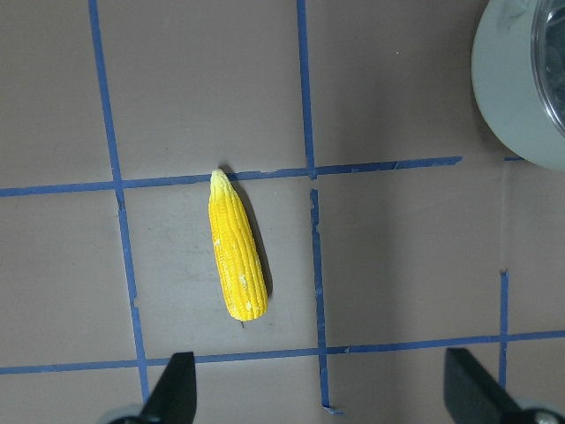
### The lid located at column 548, row 30, left or right of the fingertips, and how much? In m, please.
Right: 0.223 metres.

### How far do I need to slide sideways to line up with the corn located at column 238, row 262? In m, please.
Left: 0.069 metres.

### How far past the fingertips, in the pointing direction, is the corn located at column 238, row 262? In m, please.
0.332 metres.

### Where is the lid located at column 548, row 30 vertically relative to where my hand is pointing, in the wrist camera image? In m, please.
Up: 0.199 metres.

